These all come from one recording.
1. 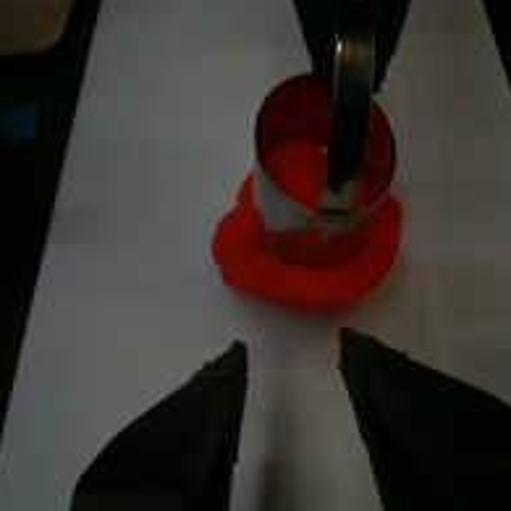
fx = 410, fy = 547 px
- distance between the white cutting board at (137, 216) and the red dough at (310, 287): 11 centimetres.
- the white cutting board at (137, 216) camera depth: 23 centimetres.
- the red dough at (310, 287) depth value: 17 centimetres.
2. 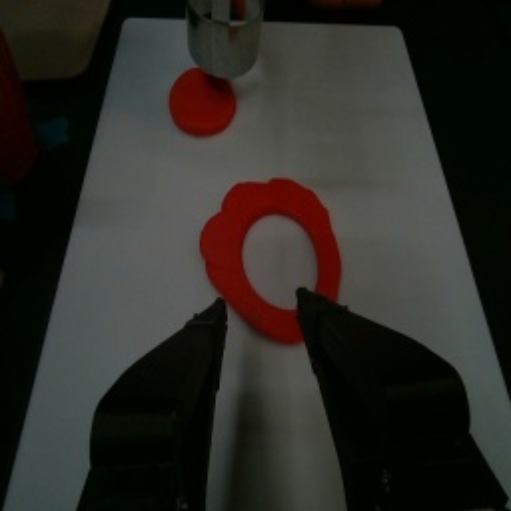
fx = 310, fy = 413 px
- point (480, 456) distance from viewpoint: 7 centimetres.
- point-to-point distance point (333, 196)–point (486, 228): 11 centimetres.
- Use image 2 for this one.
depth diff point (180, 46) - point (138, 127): 4 centimetres.
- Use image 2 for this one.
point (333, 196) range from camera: 23 centimetres.
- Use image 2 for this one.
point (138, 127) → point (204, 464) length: 21 centimetres.
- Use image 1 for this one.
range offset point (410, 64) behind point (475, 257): 6 centimetres.
